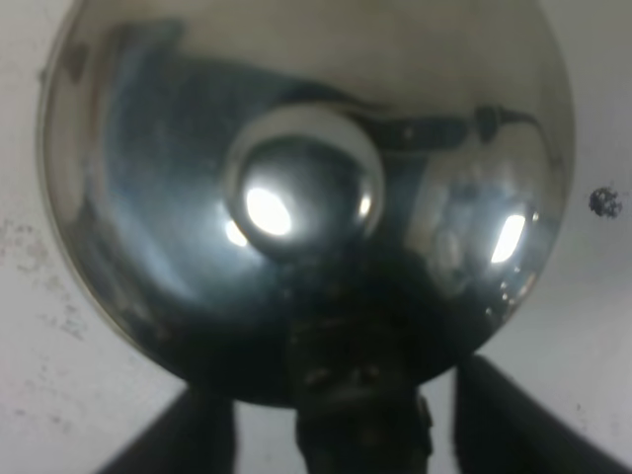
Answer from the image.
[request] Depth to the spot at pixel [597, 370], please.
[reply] Approximately 0.177 meters
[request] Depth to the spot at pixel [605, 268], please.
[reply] Approximately 0.173 meters
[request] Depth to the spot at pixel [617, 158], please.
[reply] Approximately 0.168 meters
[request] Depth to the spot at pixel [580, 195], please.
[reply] Approximately 0.170 meters
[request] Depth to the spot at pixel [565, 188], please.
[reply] Approximately 0.169 meters
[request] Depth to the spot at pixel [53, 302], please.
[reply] Approximately 0.183 meters
